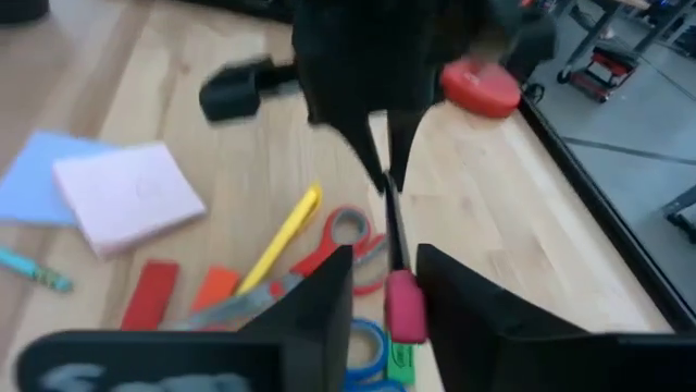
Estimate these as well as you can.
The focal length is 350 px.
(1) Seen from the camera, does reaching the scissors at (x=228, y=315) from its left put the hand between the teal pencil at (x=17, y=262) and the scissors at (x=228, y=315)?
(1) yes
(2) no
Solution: 1
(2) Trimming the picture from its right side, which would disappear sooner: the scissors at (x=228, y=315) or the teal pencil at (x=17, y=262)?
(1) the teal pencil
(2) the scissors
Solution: 2
